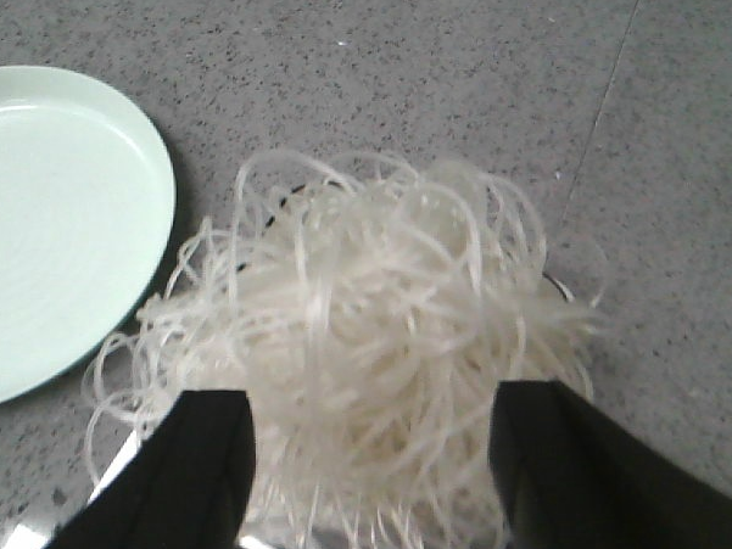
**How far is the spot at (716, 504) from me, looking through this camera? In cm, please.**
Along the camera's viewing axis, the spot at (716, 504) is 7.7 centimeters out.

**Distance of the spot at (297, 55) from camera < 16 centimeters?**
no

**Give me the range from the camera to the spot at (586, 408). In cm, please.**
The z-distance from the camera to the spot at (586, 408) is 10.5 centimeters.

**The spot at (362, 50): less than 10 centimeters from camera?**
no

